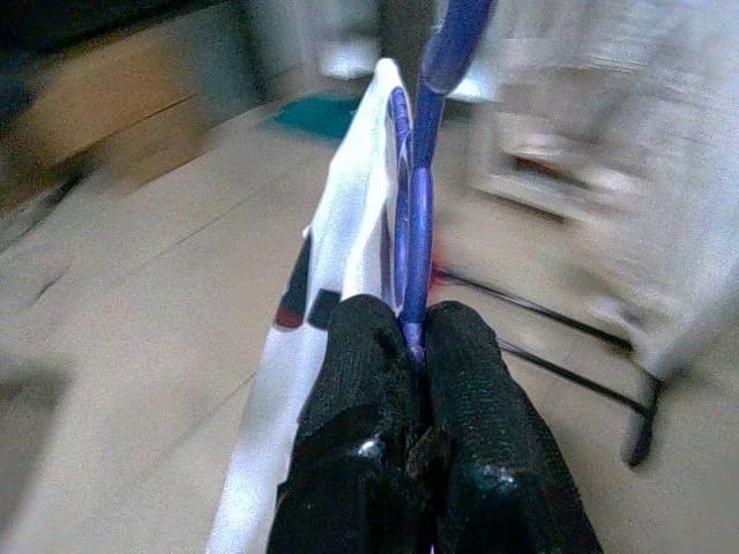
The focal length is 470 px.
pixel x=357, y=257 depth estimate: 13.1 centimetres
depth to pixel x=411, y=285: 9.4 centimetres
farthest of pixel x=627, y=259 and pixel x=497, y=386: pixel x=627, y=259
